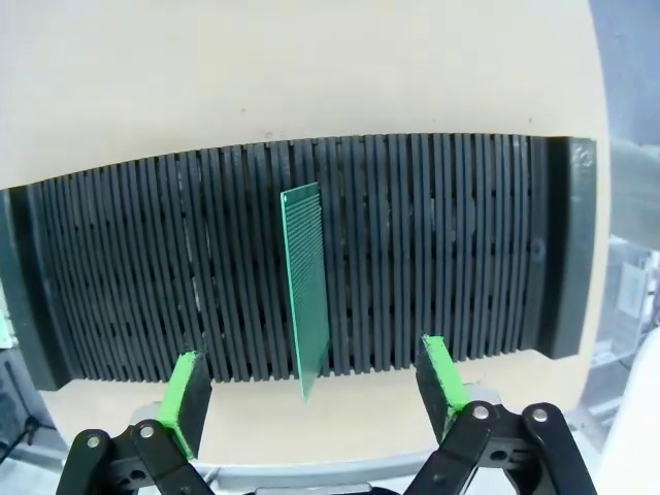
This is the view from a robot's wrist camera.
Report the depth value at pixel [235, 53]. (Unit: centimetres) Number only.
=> 24.1
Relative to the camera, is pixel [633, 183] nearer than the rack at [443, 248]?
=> No
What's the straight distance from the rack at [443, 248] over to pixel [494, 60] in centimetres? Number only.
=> 15.7
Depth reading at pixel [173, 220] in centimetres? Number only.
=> 24.8
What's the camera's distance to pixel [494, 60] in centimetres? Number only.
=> 24.9
